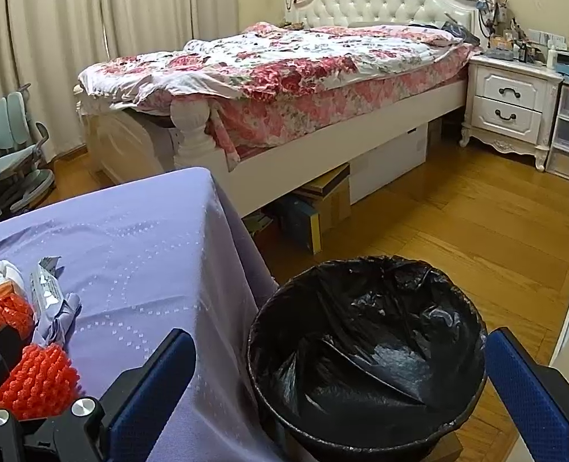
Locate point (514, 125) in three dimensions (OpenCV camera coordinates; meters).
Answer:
(1.209, -0.584, 1.530)

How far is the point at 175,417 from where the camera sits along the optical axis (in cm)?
18.2

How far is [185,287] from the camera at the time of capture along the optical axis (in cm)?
27.6

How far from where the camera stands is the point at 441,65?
1.412 m

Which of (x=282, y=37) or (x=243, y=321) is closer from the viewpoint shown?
(x=243, y=321)

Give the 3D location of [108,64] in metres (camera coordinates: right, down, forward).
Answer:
(-1.125, -1.008, 1.803)

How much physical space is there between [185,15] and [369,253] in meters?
2.860

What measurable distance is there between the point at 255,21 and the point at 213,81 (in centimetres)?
309.7

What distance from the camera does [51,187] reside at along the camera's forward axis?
2.141 m

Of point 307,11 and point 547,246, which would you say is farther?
point 307,11

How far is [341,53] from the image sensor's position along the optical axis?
1.089m

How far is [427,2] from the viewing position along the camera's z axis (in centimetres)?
185.0

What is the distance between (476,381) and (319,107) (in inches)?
36.35

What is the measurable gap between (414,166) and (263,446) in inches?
63.27

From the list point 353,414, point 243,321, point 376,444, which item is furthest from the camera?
point 243,321

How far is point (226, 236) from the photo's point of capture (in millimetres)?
419

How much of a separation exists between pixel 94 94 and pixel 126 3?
167.1 centimetres

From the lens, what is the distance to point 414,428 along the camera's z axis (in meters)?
0.293

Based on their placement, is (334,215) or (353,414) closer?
(353,414)

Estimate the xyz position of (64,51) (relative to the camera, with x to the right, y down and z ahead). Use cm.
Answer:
(-185.1, -141.8, 217.0)

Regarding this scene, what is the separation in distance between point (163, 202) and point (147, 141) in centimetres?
72.9

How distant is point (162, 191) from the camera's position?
427 millimetres

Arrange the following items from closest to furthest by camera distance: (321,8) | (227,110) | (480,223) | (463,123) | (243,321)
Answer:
(243,321)
(227,110)
(480,223)
(463,123)
(321,8)
